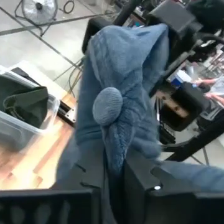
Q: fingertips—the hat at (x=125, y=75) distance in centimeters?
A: approx. 4.1 cm
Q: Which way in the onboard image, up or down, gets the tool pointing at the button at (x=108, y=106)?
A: up
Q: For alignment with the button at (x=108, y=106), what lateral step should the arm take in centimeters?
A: left 0.3 cm
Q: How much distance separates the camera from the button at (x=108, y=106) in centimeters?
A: approx. 9.7 cm
